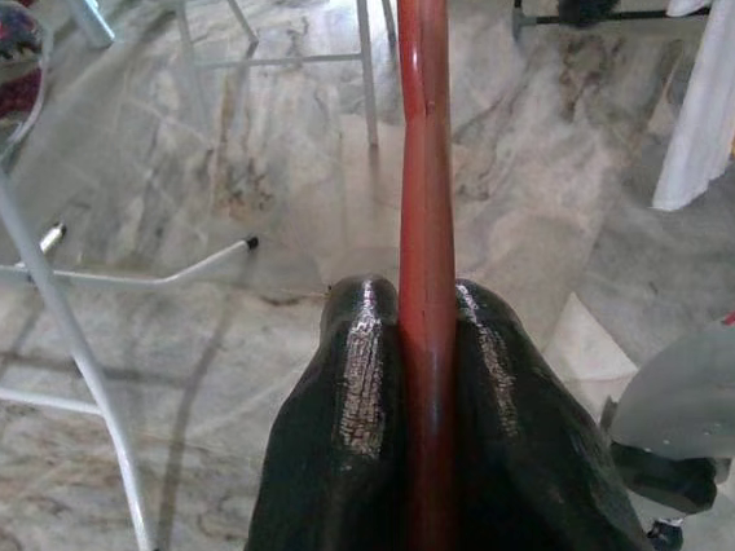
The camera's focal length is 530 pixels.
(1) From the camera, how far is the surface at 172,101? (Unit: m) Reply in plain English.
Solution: Seen from the camera, the surface at 172,101 lies at a depth of 1.381 metres.
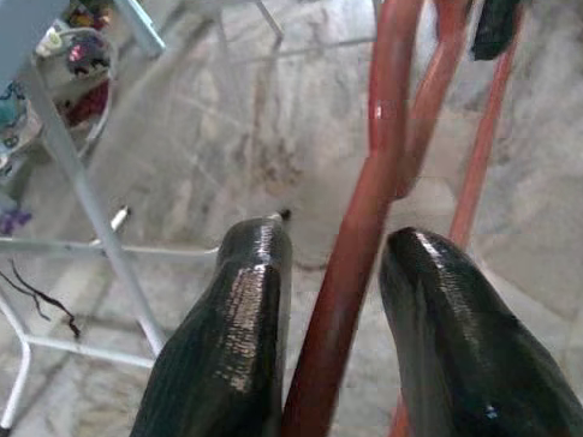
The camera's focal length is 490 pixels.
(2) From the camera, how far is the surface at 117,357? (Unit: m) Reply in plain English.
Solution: Seen from the camera, the surface at 117,357 lies at a depth of 0.897 metres.
